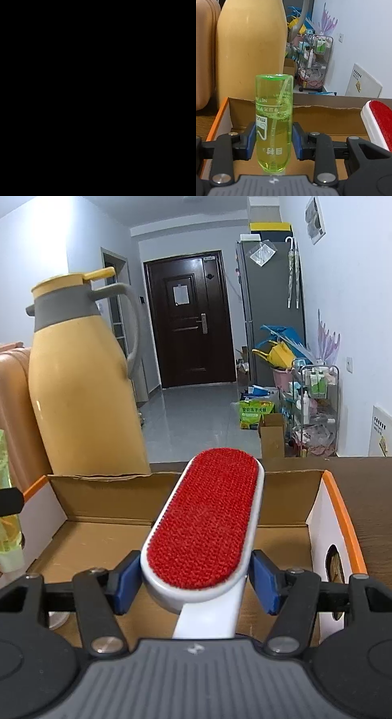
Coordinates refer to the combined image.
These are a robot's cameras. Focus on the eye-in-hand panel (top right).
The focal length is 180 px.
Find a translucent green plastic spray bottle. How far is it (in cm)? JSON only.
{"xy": [274, 121], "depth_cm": 13.4}
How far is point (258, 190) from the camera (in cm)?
5.3
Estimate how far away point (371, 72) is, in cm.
114.7
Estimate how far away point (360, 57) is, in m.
1.31
